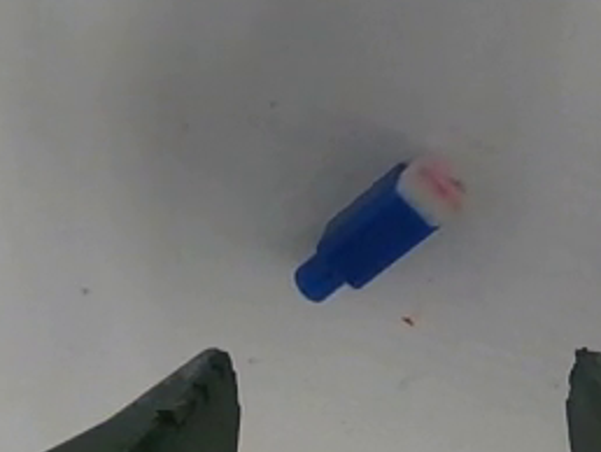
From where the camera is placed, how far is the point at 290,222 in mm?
195

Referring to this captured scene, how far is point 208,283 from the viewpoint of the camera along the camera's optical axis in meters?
0.21

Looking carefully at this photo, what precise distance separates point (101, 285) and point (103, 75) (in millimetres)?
52

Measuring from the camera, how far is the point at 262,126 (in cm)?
18.6

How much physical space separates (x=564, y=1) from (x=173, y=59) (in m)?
0.08

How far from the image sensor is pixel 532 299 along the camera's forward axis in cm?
18.8

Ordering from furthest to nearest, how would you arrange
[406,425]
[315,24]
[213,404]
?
1. [406,425]
2. [315,24]
3. [213,404]

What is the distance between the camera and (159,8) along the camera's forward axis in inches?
7.07

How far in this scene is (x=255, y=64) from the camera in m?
0.18

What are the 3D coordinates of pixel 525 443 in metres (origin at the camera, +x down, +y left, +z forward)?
(0.051, -0.053, 0.207)

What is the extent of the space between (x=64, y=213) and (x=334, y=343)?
0.220ft

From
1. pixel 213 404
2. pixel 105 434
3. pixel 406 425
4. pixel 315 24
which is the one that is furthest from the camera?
pixel 406 425

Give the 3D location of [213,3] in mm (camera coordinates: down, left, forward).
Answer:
(-42, 16, 176)

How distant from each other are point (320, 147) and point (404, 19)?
32 mm

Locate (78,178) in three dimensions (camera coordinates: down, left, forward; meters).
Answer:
(-0.010, 0.048, 0.205)

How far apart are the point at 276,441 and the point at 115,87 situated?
95 millimetres

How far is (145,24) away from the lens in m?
0.18

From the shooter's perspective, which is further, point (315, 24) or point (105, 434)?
point (315, 24)

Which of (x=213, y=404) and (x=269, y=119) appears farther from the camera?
(x=269, y=119)

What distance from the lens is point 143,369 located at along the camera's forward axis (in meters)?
0.23

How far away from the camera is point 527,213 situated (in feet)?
0.59

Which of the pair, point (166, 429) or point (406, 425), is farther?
point (406, 425)
